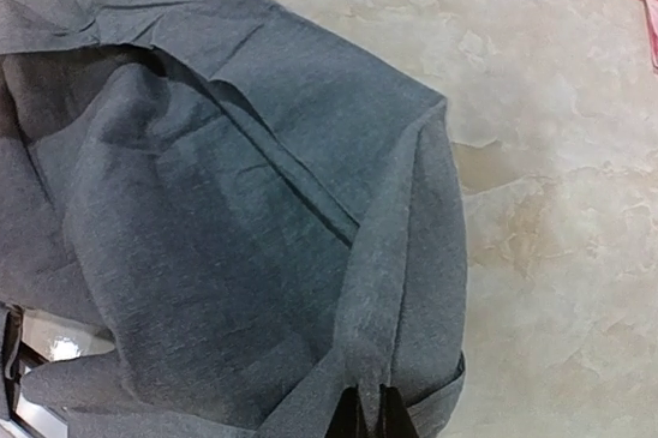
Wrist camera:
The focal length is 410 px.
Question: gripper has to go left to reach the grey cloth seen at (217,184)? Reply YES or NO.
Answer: YES

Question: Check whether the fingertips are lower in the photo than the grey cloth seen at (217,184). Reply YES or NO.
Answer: YES

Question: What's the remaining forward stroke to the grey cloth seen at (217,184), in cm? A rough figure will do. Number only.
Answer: 13

